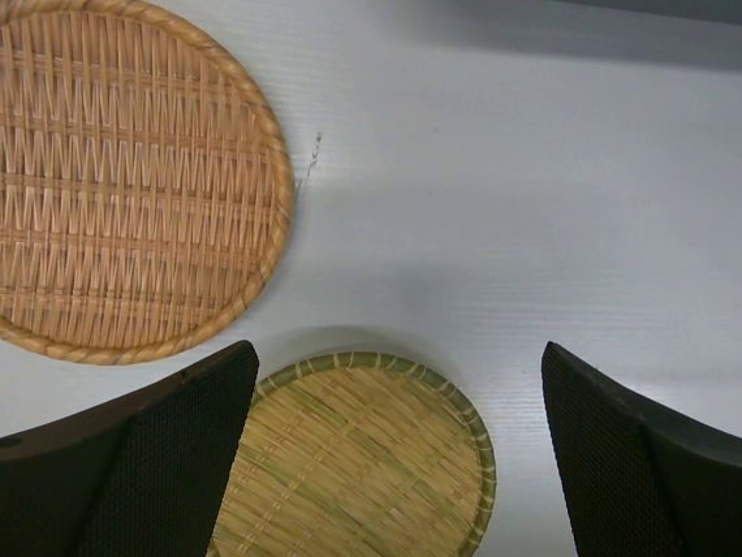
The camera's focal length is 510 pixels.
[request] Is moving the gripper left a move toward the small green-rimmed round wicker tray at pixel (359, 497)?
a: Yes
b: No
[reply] a: Yes
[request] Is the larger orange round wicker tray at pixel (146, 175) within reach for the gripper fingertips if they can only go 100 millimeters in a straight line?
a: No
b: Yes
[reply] a: No
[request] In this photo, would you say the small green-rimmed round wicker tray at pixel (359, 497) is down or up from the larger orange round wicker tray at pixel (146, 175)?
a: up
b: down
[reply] b: down
